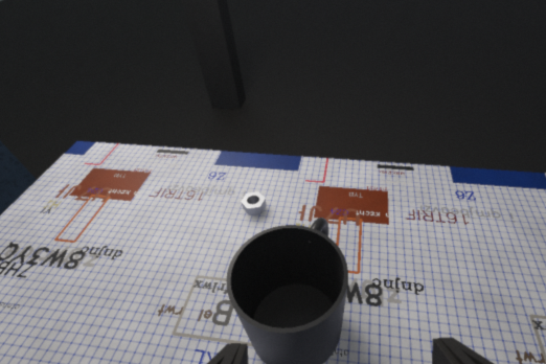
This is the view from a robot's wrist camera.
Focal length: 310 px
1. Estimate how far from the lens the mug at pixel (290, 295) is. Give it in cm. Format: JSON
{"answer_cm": 30.6}
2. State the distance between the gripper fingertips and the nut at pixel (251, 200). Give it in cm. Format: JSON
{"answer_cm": 30.2}
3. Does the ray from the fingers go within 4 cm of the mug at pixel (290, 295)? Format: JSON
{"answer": false}
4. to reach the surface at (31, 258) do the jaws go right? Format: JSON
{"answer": false}
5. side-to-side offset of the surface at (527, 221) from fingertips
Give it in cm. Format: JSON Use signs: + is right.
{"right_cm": 24.7}
